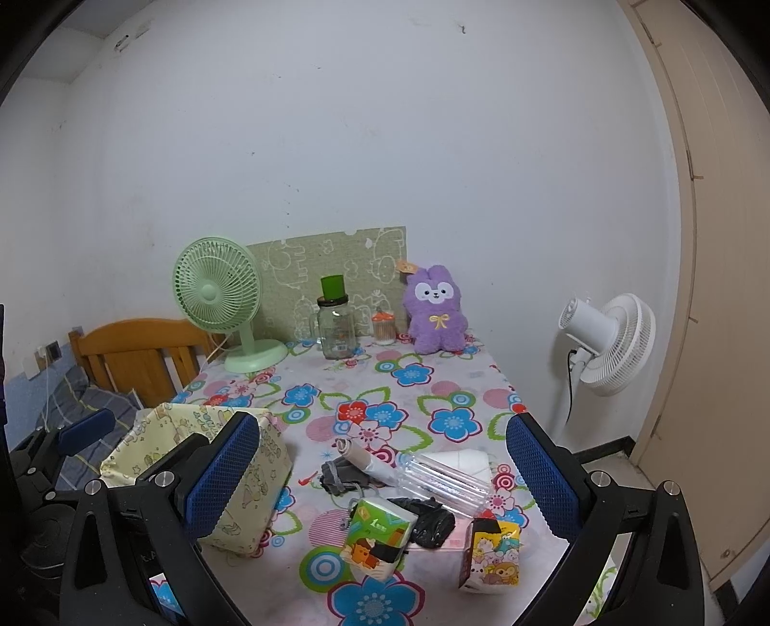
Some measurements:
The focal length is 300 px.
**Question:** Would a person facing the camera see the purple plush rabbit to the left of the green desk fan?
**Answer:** Yes.

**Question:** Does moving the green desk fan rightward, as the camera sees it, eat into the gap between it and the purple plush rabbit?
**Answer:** Yes.

